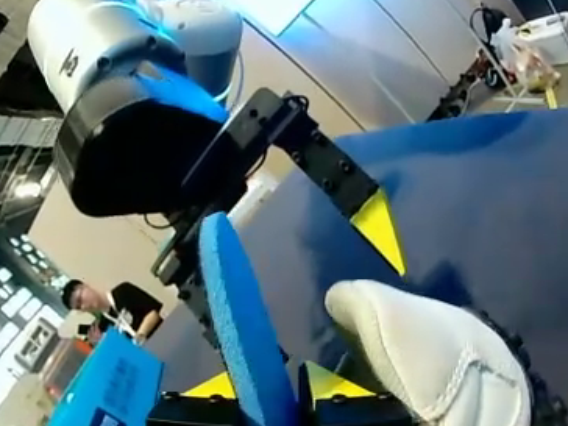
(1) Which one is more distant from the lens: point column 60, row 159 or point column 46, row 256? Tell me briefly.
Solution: I'd go with point column 46, row 256.
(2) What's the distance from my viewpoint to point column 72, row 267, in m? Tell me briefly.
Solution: Its depth is about 2.24 m.
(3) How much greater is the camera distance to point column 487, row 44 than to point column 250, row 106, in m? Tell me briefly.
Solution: About 1.60 m further away.
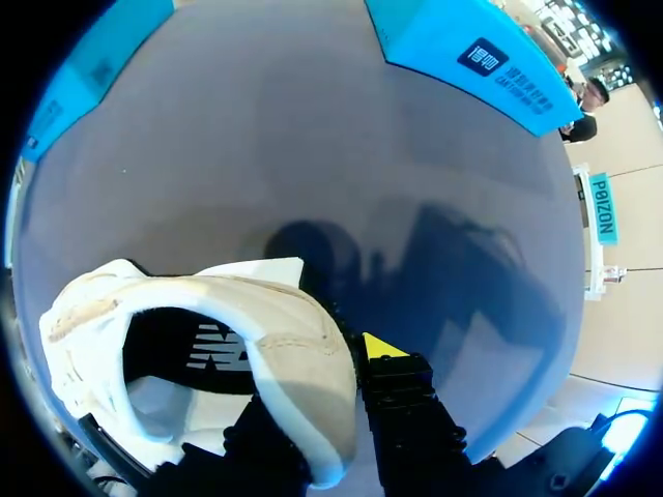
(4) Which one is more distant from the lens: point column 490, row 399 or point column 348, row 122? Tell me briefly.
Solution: I'd go with point column 490, row 399.
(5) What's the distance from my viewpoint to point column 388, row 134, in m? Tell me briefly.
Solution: Its depth is about 0.18 m.
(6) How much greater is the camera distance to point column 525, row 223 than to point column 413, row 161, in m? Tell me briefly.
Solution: About 0.05 m further away.
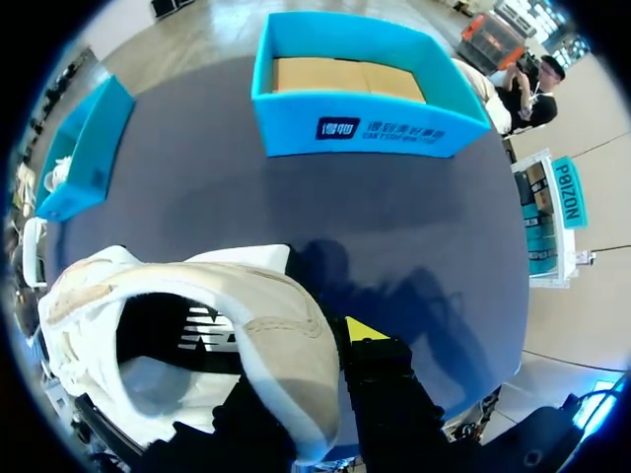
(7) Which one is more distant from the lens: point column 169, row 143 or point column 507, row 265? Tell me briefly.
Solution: I'd go with point column 507, row 265.
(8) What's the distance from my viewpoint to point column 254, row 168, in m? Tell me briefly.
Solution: Its depth is about 0.31 m.
